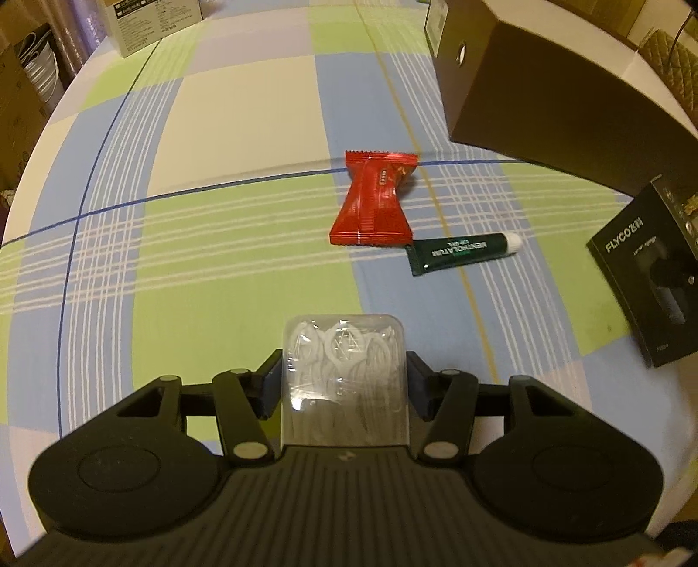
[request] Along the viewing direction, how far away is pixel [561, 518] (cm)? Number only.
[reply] 3
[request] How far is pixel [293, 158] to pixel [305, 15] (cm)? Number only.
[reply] 30
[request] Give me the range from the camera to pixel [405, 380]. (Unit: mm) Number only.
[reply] 131
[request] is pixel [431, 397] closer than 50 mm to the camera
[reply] Nope.
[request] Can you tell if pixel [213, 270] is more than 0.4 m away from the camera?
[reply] Nope.
